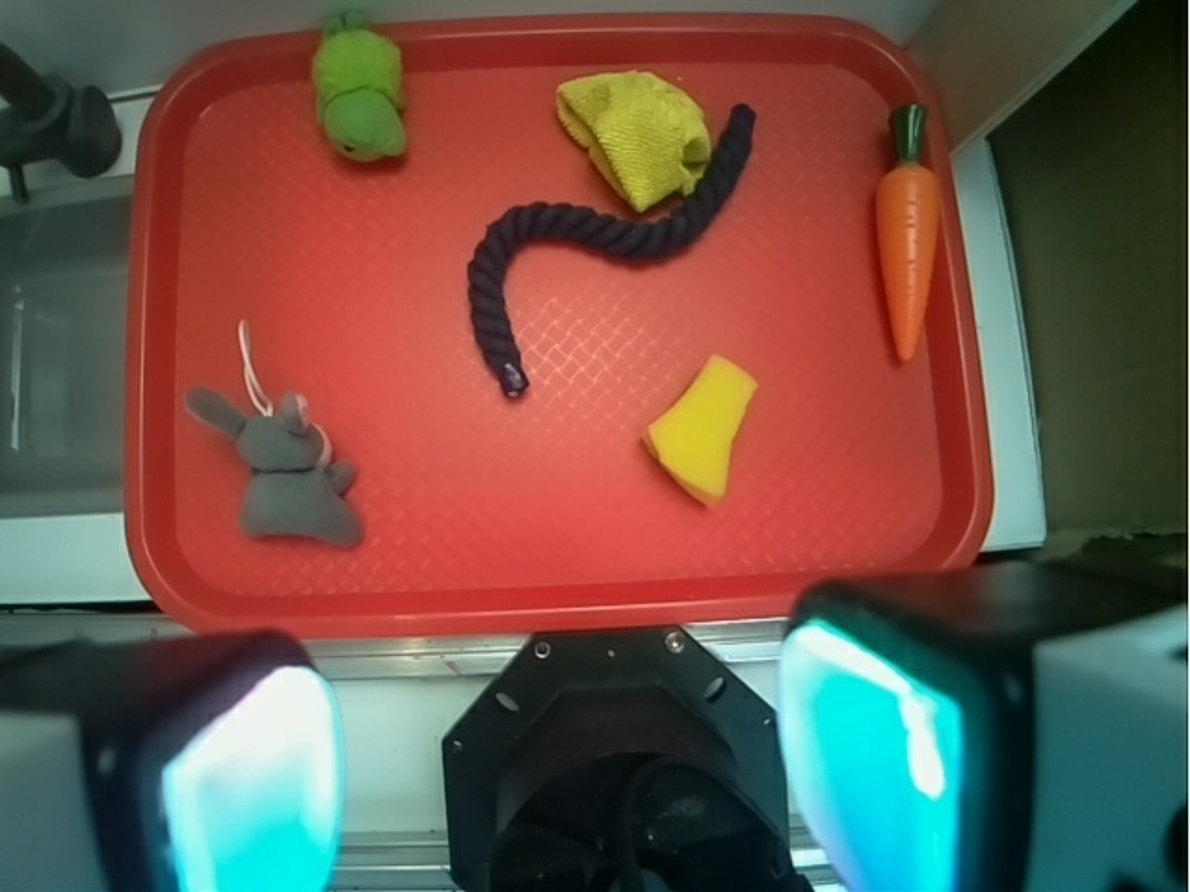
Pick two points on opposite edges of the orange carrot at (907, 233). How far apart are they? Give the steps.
Physical size ~ 2.9 cm
Opposite edges: (878, 233), (938, 233)
Apparent size = 938 - 878 = 60 px
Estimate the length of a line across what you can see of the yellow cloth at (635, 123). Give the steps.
Physical size ~ 7.1 cm
Opposite edges: (596, 74), (692, 192)
Apparent size = sqrt((692 - 596)**2 + (192 - 74)**2) = 152 px
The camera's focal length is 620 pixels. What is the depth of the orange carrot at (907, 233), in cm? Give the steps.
Distance from the camera = focal length * physical size / apparent size = 620 * 2.9 / 60 = 30.0 cm
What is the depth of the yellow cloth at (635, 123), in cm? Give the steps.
Distance from the camera = focal length * physical size / apparent size = 620 * 7.1 / 152 = 29.0 cm
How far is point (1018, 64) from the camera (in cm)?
25.5
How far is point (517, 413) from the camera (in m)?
0.301
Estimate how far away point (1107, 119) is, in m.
0.253
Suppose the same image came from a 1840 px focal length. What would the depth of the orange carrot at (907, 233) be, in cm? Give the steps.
Distance from the camera = focal length * physical size / apparent size = 1840 * 2.9 / 60 = 88.9 cm
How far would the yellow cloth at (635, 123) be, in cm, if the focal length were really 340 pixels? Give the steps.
Distance from the camera = focal length * physical size / apparent size = 340 * 7.1 / 152 = 15.9 cm
